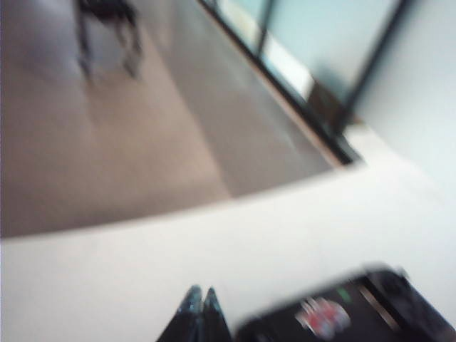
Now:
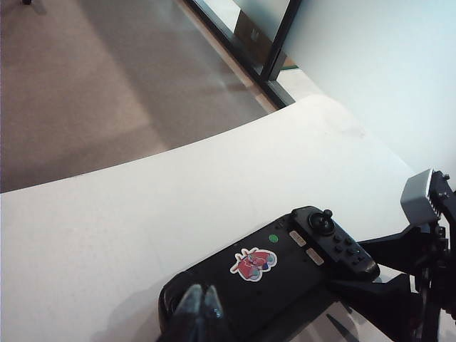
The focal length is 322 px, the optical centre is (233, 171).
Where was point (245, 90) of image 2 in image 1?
[310, 145]
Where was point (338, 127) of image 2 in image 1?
[414, 189]
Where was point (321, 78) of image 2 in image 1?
[393, 137]
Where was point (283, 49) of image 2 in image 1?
[352, 108]
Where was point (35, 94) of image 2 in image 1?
[124, 145]
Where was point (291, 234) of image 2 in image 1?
[363, 293]
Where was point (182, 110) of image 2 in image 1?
[250, 163]
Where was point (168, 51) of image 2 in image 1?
[240, 110]
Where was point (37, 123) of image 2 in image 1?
[123, 170]
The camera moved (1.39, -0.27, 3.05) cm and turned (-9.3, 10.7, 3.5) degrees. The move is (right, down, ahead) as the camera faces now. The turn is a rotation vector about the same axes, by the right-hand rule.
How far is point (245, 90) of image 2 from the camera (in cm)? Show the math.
Match in image 1: (310, 145)
Lens distortion: small
Without the rotation = (310, 145) rotated by (9.3, -10.7, -3.5) degrees = (246, 90)
Disparity in x = 246 - 245 = 1 px, too small to triangulate
Estimated depth ≈ 173.1 cm
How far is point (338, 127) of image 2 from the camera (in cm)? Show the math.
Match in image 1: (414, 189)
Lens distortion: small
Without the rotation = (414, 189) rotated by (9.3, -10.7, -3.5) degrees = (342, 129)
Disparity in x = 342 - 338 = 4 px, too small to triangulate
Estimated depth ≈ 56.3 cm
